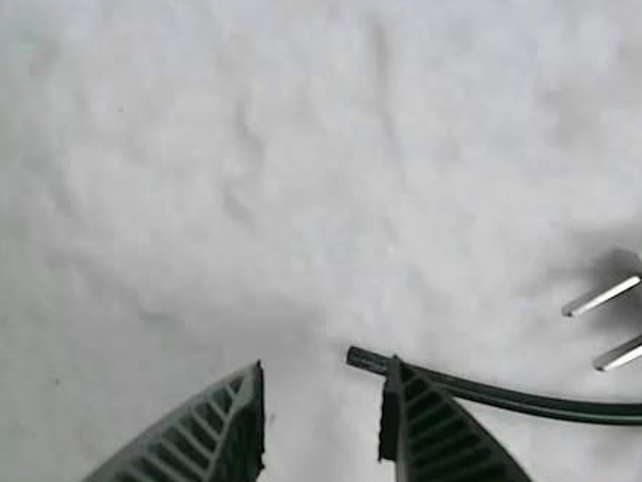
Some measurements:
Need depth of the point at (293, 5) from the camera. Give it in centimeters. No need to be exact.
12 cm.
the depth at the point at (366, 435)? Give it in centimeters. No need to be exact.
Estimated at 13 cm.
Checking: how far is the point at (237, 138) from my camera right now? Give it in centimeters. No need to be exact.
Approximately 13 cm.
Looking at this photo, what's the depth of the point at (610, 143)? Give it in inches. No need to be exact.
Somewhere near 5 in.
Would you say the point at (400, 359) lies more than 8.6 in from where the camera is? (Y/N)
N
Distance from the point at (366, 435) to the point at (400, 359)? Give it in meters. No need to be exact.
Looks like 0.02 m.
